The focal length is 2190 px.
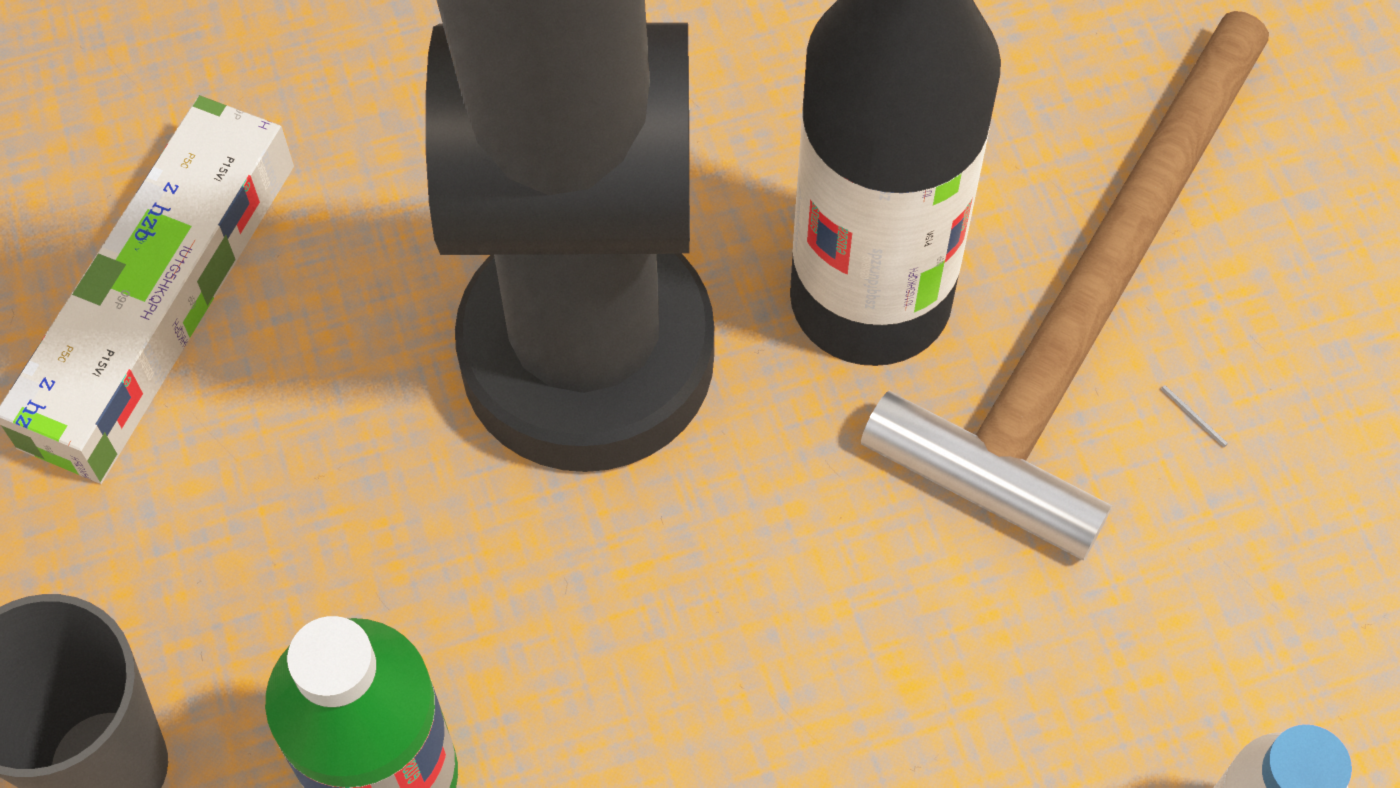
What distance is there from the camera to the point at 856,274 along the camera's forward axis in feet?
3.05

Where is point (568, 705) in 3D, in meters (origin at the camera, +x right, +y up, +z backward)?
(-0.056, -0.132, -0.930)

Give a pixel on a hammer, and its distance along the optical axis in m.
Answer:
[1073,324], 0.982 m

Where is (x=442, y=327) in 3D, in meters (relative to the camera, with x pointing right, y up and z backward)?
(-0.119, 0.031, -1.011)

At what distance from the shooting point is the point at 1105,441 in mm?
984

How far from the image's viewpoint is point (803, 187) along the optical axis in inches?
35.97

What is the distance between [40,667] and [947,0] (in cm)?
44.3

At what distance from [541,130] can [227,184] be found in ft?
1.00

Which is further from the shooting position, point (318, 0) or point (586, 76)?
point (318, 0)

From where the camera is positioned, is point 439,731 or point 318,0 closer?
point 439,731

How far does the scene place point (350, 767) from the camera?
80.9cm

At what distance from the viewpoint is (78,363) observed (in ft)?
3.16

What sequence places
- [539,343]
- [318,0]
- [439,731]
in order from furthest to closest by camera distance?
[318,0], [539,343], [439,731]

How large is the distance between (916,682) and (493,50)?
0.37 metres

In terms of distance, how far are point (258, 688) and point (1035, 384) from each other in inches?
14.29

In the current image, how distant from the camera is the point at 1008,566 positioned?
957 millimetres

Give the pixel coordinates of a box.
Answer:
(146, 290)

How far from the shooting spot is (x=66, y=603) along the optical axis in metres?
0.84

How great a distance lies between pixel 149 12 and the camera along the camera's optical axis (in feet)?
3.58
